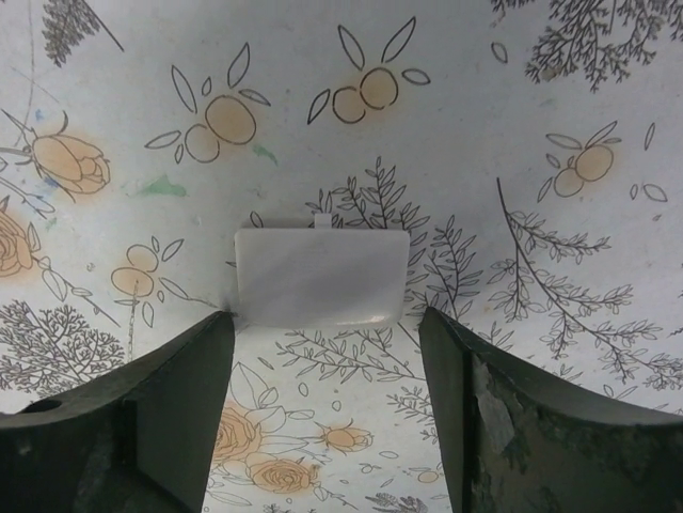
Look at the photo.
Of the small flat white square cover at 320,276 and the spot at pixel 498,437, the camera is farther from the small flat white square cover at 320,276.
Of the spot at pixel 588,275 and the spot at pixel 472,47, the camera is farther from the spot at pixel 588,275.
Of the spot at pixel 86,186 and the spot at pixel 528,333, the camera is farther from the spot at pixel 528,333.
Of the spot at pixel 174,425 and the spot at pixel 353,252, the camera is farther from the spot at pixel 353,252.
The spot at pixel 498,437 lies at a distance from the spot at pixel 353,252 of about 3 inches.
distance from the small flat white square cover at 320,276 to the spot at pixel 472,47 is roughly 3 inches
